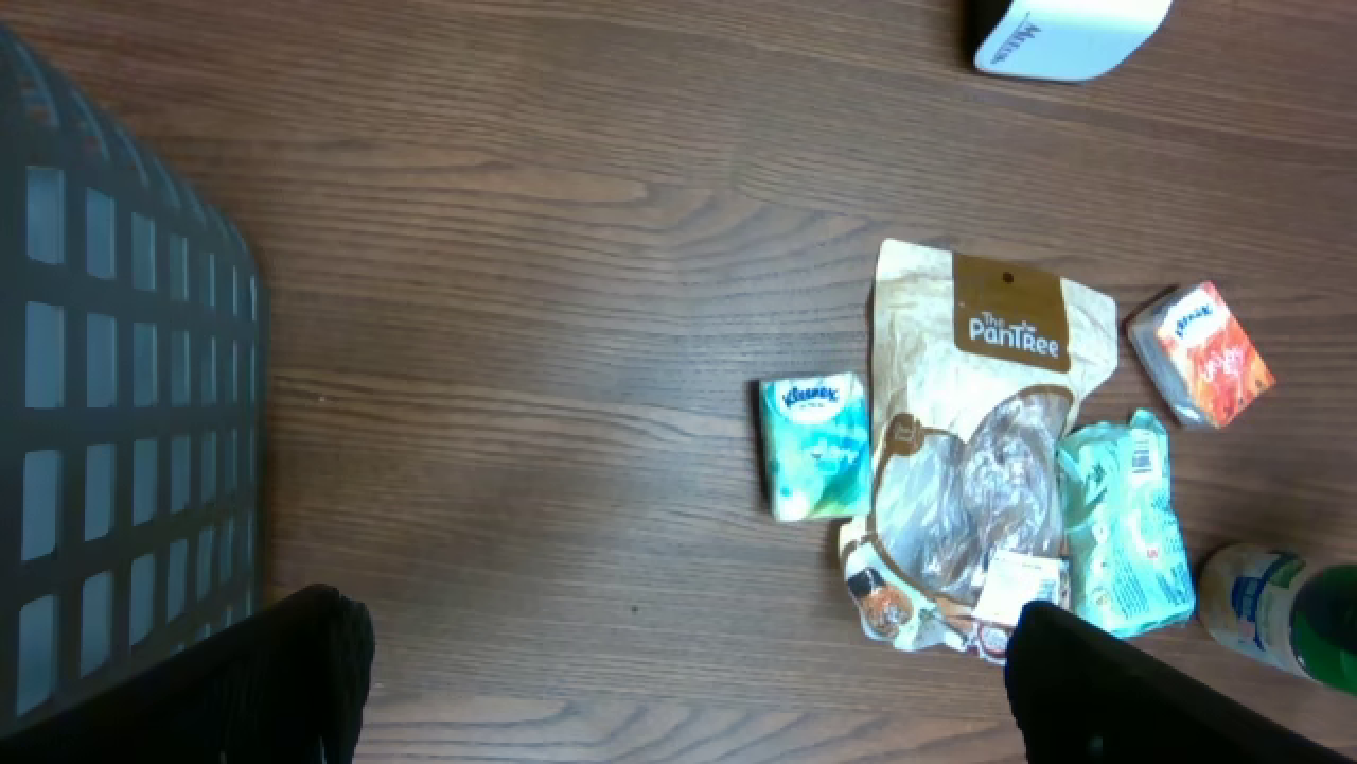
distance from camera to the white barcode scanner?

38.1 centimetres

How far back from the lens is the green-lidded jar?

37.7 centimetres

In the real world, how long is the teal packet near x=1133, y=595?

11.9 centimetres

